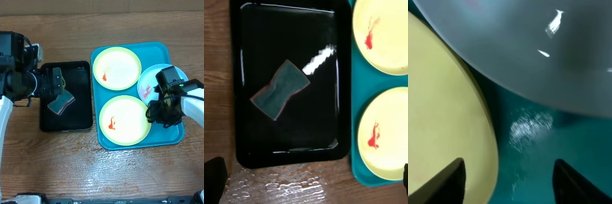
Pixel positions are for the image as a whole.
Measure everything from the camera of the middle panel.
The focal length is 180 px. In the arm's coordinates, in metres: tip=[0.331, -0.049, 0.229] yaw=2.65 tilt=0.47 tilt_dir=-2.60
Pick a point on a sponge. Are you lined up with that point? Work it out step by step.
Sponge: pixel (280, 89)
Where the gripper would land: (281, 114)
Error right in the picture ≈ -0.003 m
Error up in the picture ≈ 0.043 m
Picture right, in the arm's axes = (cos(yaw), sin(yaw)) = (cos(2.65), sin(2.65)) = (-0.882, 0.472)
Picture up, in the arm's axes = (-sin(yaw), cos(yaw)) = (-0.472, -0.882)
Move = error right × picture right + error up × picture up = -0.003 × (-0.882, 0.472) + 0.043 × (-0.472, -0.882) = (-0.018, -0.039) m
Goal = tip + move = (0.331, -0.049) + (-0.018, -0.039) = (0.313, -0.088) m
Length of the move = √((-0.018)² + (-0.039)²) = 0.043 m
Lined up (within 0.02 m)? 0.043 ≥ 0.02, so no
